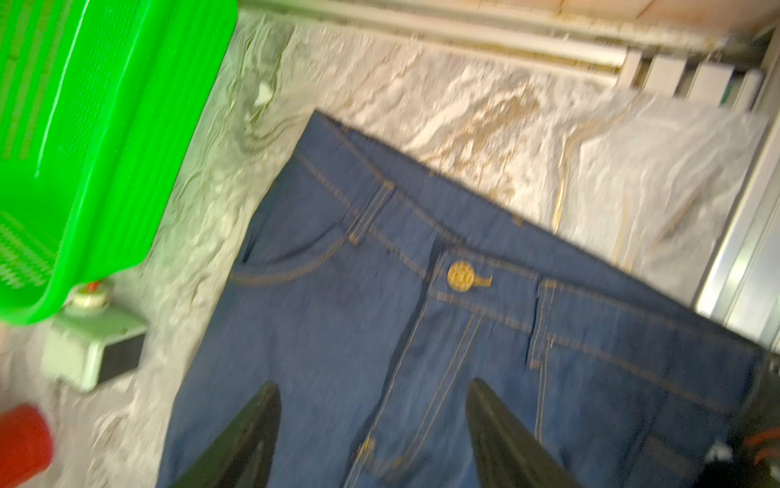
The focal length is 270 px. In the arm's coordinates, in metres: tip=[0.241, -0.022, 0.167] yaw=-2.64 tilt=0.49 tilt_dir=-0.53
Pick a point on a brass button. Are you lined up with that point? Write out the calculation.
Brass button: at (460, 275)
Where the gripper would land: (423, 295)
Gap right in the image ≈ 0.031 m
Gap up in the image ≈ 0.019 m
Image right, in the arm's axes = (cos(yaw), sin(yaw)) = (cos(-2.64), sin(-2.64)) = (-0.877, -0.481)
Image up, in the arm's axes = (-sin(yaw), cos(yaw)) = (0.481, -0.877)
Move = gap right × image right + gap up × image up = 0.031 × (-0.877, -0.481) + 0.019 × (0.481, -0.877) = (-0.018, -0.032) m
Goal = tip + move = (0.241, -0.022) + (-0.018, -0.032) = (0.223, -0.054) m
Length of the move = √((-0.018)² + (-0.032)²) = 0.037 m
Lined up (within 0.02 m)? 0.037 ≥ 0.02, so no
